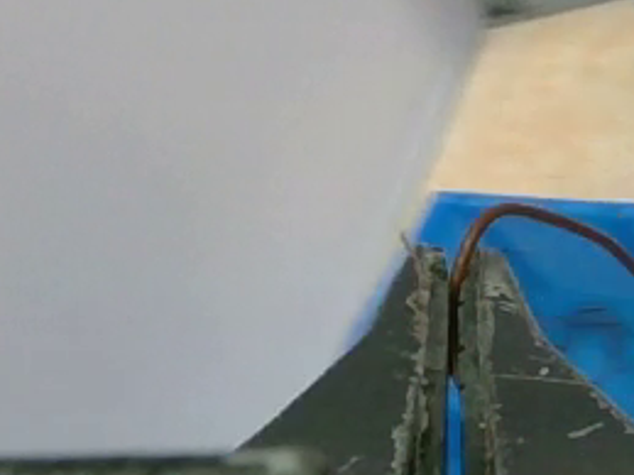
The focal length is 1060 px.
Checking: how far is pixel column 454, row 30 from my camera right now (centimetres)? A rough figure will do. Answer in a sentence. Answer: In camera coordinates, pixel column 454, row 30 has a depth of 114 centimetres.
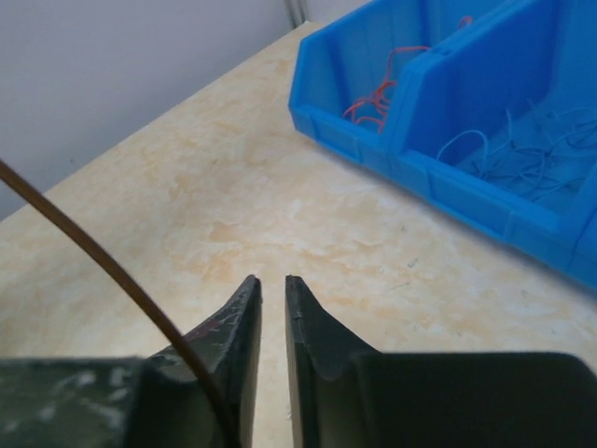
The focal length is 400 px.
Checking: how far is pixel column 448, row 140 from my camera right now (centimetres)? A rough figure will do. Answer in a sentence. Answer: In camera coordinates, pixel column 448, row 140 has a depth of 36 centimetres.
